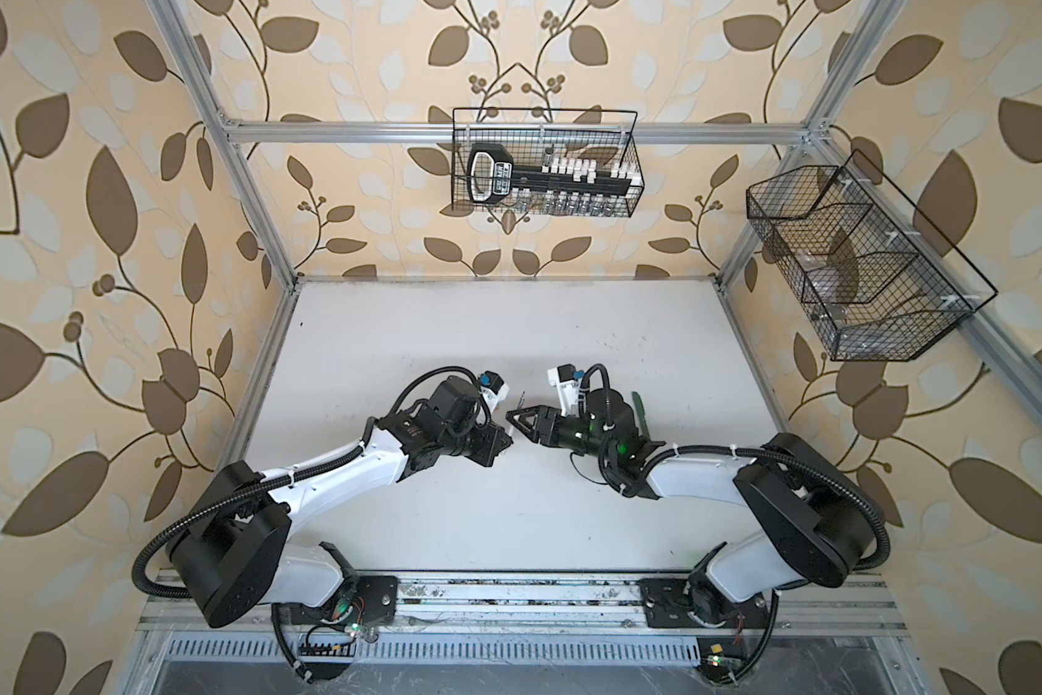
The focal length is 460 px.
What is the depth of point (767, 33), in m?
0.805
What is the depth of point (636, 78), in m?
0.866
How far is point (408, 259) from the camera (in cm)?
121.0
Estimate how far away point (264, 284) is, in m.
1.162
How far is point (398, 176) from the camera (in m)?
1.025
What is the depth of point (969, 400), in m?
0.650
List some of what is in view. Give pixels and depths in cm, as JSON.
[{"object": "aluminium base rail", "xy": [444, 619], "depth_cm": 73.8}, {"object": "black tool in basket", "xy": [493, 177], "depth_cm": 85.3}]
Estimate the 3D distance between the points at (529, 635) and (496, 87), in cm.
96.2
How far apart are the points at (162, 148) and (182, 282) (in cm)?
23.2
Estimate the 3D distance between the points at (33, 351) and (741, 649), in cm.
108.3
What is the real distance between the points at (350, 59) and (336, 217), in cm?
37.2
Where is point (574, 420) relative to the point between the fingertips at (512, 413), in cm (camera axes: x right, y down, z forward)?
9.9, -0.4, -7.4
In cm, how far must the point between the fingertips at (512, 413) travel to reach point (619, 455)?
21.9
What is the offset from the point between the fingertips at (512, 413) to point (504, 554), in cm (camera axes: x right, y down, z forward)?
-1.8, 23.6, -5.1
